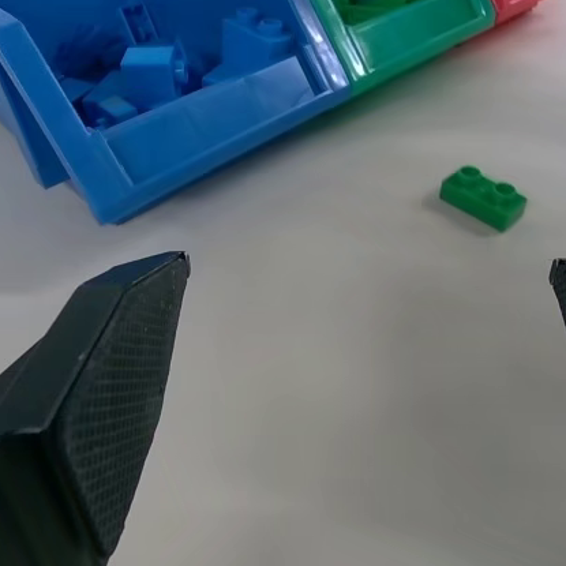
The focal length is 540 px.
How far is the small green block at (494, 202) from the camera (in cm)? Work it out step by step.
True size ~ 3.3 cm
Edges: (447, 178), (522, 216)
Size in pixels = sqrt((522 - 447)**2 + (216 - 178)**2) = 84 px
Depth = focal length * true size / size in pixels = 540 * 3.3 / 84 = 21.2 cm
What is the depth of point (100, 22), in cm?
27.6
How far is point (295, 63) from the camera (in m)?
0.225
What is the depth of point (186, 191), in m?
0.233
